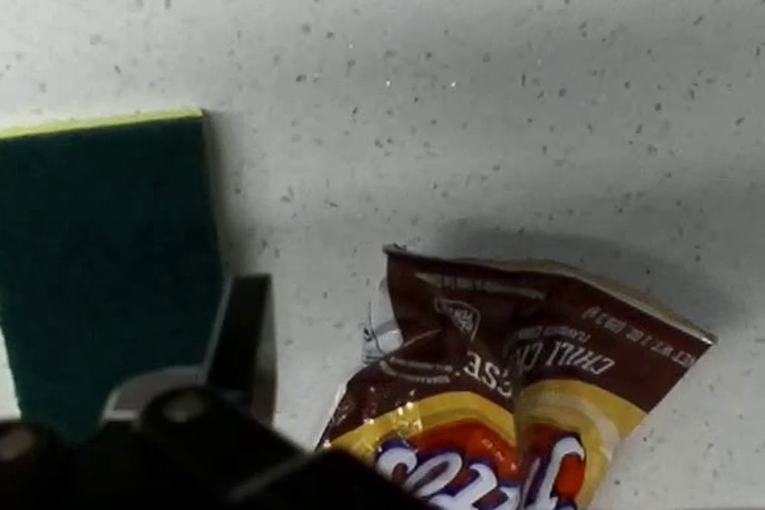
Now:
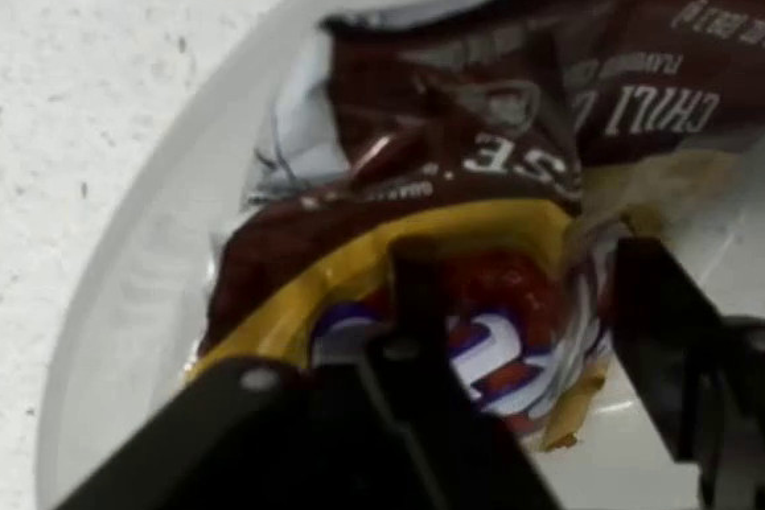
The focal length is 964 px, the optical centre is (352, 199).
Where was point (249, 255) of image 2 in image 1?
moved
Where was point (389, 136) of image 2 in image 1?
moved
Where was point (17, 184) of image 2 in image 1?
out of view
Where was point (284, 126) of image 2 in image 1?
moved
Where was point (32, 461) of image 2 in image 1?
out of view
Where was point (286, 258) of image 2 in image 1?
moved
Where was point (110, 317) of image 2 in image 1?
out of view
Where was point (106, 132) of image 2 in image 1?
out of view
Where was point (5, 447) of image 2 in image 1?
out of view
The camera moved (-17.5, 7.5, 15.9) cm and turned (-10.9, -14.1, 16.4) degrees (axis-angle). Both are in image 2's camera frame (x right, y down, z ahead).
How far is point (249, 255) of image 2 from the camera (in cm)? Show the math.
In image 1: it moved, so can't triangulate
Depth by eye ≈ 15.4 cm
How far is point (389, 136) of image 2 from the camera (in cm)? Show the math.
In image 1: it moved, so can't triangulate
Depth by eye ≈ 14.7 cm
